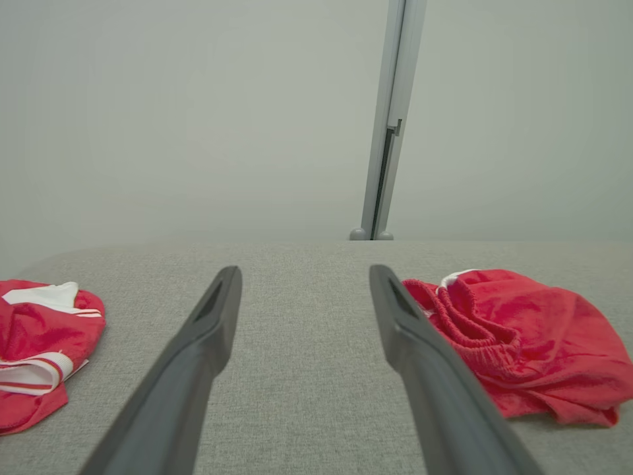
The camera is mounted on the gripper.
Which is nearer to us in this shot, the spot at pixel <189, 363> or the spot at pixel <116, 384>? Weighing the spot at pixel <189, 363> against the spot at pixel <116, 384> for camera distance, the nearer is the spot at pixel <189, 363>.
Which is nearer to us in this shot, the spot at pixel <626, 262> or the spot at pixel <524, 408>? Weighing the spot at pixel <626, 262> against the spot at pixel <524, 408> for camera distance, the nearer is the spot at pixel <524, 408>.
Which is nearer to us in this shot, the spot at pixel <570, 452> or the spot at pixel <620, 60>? Weighing the spot at pixel <570, 452> against the spot at pixel <620, 60> for camera distance, the nearer is the spot at pixel <570, 452>.
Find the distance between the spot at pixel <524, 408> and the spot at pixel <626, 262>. The real-world distance between the spot at pixel <524, 408> and the spot at pixel <626, 262> is approximately 0.410 meters.
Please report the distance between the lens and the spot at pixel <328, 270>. The spot at pixel <328, 270> sits 0.402 meters from the camera.
